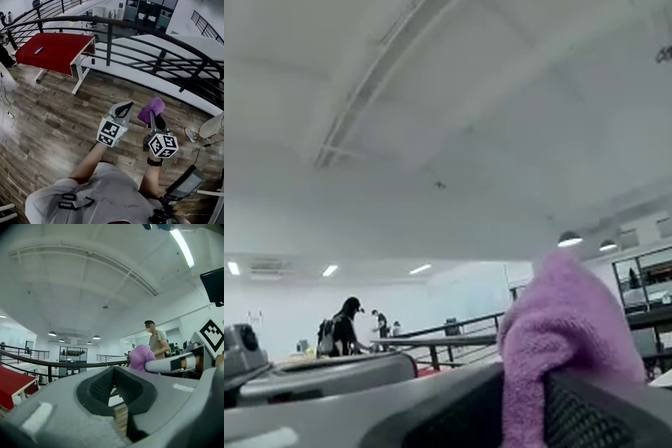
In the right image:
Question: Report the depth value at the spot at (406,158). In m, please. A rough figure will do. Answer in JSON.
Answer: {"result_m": 3.71}

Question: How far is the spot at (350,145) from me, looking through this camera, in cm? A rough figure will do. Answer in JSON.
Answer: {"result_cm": 325}

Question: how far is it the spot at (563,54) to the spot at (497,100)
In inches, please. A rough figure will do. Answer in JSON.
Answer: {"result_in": 37}

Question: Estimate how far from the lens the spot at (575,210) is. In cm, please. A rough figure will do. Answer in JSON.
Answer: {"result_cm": 590}

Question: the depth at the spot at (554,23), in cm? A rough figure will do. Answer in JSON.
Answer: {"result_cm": 182}

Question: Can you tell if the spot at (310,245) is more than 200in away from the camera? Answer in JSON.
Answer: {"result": false}

